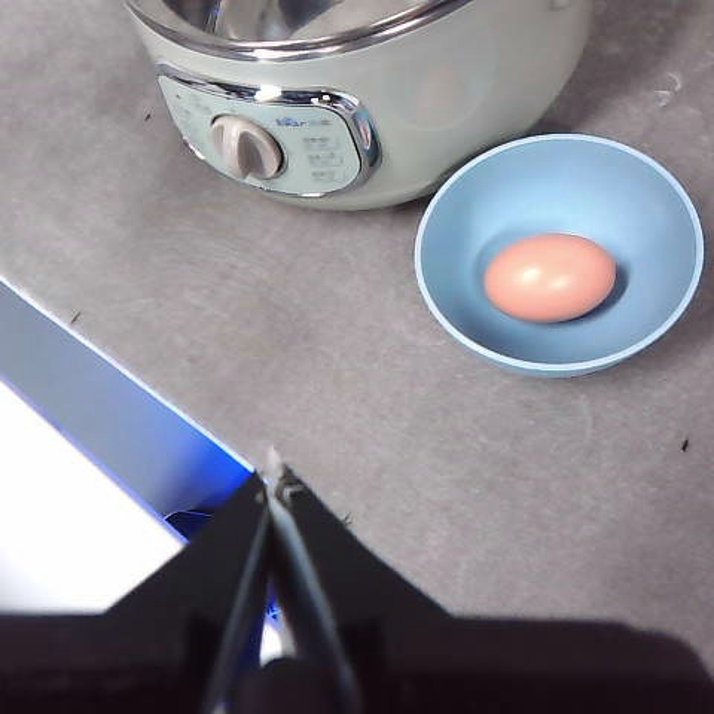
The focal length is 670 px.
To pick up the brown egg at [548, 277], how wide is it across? 43 millimetres
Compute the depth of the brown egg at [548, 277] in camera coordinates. 321 millimetres
